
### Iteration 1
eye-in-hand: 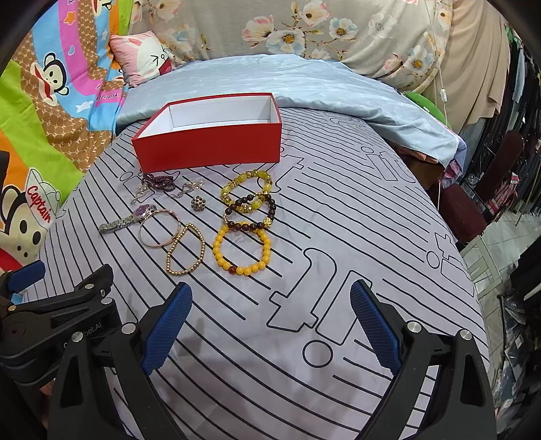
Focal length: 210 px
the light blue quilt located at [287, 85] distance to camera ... 546 mm
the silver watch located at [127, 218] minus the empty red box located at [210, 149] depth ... -46 mm
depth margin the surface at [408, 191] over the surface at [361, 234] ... 53 mm
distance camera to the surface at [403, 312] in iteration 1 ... 171 mm
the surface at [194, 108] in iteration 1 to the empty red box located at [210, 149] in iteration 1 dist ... 192 mm

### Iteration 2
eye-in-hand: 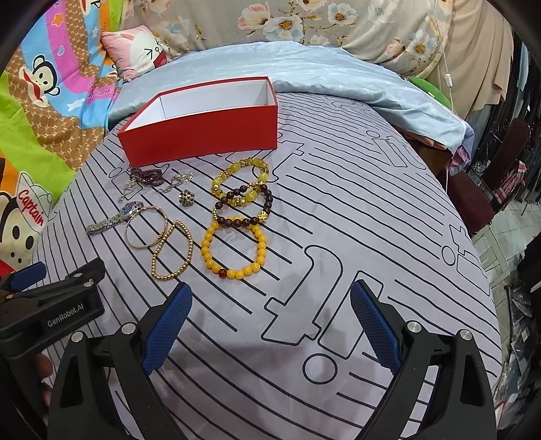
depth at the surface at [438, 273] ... 165 mm
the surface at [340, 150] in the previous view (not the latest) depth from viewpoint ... 346 mm
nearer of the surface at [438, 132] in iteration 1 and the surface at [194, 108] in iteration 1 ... the surface at [194, 108] in iteration 1
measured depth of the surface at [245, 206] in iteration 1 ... 247 mm
